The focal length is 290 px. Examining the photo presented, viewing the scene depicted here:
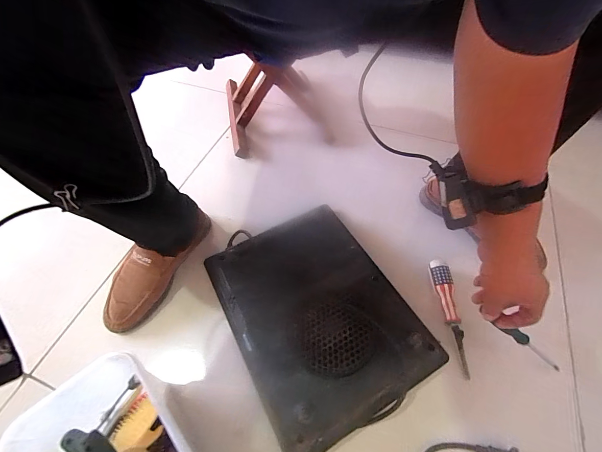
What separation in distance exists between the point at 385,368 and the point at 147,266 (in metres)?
0.415

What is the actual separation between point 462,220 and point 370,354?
226 mm

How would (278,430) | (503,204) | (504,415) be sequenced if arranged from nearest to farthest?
1. (503,204)
2. (278,430)
3. (504,415)

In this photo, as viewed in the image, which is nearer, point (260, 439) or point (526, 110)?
point (526, 110)

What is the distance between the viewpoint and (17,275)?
18.00 inches

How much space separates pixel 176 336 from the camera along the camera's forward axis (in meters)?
0.495

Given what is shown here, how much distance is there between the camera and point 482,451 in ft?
1.285

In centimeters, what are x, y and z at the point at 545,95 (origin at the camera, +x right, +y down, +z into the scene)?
(23.6, -12.6, 28.1)

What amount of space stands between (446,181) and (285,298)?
11.22 inches

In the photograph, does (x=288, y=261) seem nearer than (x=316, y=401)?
No

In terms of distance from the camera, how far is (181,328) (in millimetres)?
504

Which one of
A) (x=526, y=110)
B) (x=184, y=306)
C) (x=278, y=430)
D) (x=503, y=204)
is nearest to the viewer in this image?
(x=526, y=110)

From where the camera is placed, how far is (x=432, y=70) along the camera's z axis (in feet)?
2.531

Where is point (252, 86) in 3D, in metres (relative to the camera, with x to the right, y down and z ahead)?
(-0.130, -0.374, 0.779)

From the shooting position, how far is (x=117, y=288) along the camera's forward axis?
497mm

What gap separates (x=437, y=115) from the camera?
768 millimetres

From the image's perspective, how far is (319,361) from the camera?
0.413 m

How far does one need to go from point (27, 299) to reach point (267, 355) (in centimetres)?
39.8

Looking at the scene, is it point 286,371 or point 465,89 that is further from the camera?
point 286,371

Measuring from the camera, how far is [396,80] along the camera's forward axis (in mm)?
822

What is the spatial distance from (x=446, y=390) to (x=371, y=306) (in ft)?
0.550

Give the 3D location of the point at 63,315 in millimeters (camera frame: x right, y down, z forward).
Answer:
(-407, 153, 497)

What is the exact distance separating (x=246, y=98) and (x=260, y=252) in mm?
493
